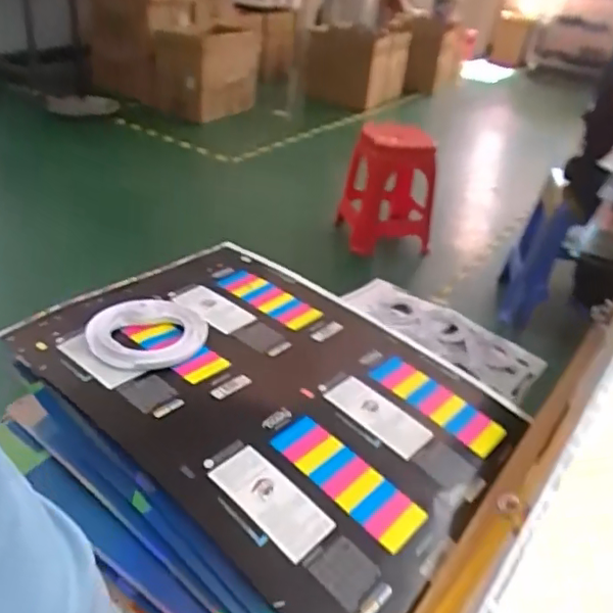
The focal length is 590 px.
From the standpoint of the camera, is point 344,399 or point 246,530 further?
point 344,399

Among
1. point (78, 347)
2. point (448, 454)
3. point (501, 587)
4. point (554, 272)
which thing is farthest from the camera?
point (554, 272)

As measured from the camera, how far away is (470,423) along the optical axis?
2.100 feet

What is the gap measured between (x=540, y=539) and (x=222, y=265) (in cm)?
69.0

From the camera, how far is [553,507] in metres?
0.236

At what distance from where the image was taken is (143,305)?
726 mm

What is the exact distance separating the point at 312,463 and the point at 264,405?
0.298 ft

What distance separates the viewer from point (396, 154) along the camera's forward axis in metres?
2.122

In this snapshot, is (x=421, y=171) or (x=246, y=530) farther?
(x=421, y=171)

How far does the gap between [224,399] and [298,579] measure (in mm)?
208

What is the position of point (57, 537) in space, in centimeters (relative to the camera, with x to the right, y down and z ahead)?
(-11.9, 11.1, 28.1)

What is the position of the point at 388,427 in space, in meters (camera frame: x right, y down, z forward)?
(0.087, 0.128, 0.618)

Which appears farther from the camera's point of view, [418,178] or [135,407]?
[418,178]

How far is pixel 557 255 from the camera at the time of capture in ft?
5.993

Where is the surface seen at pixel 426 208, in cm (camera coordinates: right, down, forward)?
(49.3, -40.1, 240.7)

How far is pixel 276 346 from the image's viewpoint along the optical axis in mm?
710

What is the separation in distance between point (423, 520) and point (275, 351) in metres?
0.259

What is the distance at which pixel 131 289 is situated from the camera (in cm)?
80.0

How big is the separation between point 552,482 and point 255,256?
0.689 m

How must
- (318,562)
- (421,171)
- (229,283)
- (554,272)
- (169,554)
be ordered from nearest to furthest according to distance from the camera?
(318,562) → (169,554) → (229,283) → (554,272) → (421,171)

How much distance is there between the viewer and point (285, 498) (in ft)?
1.728

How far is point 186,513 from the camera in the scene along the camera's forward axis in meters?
0.525

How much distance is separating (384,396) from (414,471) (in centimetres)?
9.7
